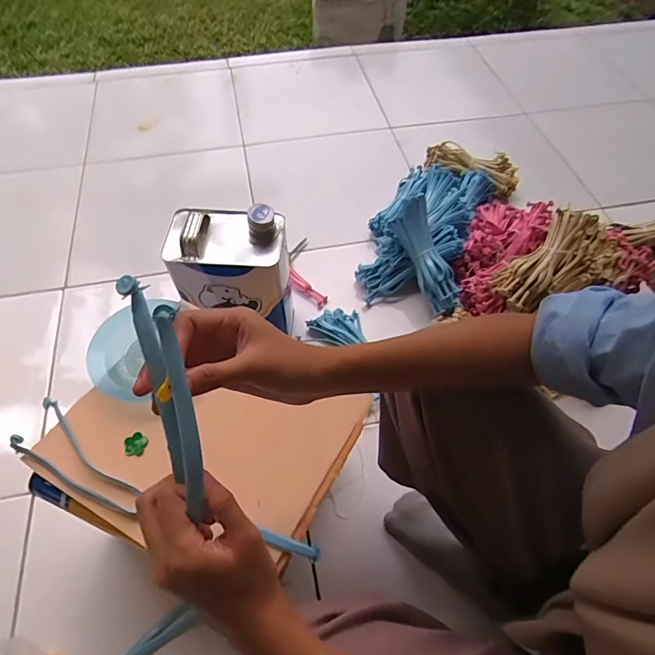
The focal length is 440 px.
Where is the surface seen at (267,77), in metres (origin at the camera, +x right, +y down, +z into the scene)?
(-0.179, -0.747, 1.303)

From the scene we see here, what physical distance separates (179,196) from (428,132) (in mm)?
670

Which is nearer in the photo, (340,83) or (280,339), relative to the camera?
(280,339)

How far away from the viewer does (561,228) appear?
69.4cm

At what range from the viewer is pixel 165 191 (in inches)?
44.26

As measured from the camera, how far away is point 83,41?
1742 mm

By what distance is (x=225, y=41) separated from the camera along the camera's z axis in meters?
1.847

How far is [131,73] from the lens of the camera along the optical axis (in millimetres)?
1259

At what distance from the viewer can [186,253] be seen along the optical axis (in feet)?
1.967

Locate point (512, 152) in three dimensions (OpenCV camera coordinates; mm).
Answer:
(519, -491, 1221)

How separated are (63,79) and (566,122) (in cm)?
138.0

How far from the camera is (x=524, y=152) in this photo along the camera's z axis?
1.202 m

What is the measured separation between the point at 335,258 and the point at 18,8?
2.007 meters

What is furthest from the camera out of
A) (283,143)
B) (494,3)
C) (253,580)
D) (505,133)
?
(494,3)

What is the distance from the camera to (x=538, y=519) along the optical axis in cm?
39.7

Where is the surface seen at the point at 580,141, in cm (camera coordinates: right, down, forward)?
(68.2, -50.2, 117.3)

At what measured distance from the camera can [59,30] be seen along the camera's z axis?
178.3 centimetres

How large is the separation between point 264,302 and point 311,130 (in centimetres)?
101.2

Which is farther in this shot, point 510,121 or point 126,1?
point 126,1

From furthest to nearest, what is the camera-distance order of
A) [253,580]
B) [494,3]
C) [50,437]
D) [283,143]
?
[494,3] → [283,143] → [50,437] → [253,580]

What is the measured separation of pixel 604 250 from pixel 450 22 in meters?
1.683

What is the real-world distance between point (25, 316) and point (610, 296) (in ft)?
3.046

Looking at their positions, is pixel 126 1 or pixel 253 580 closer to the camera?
pixel 253 580
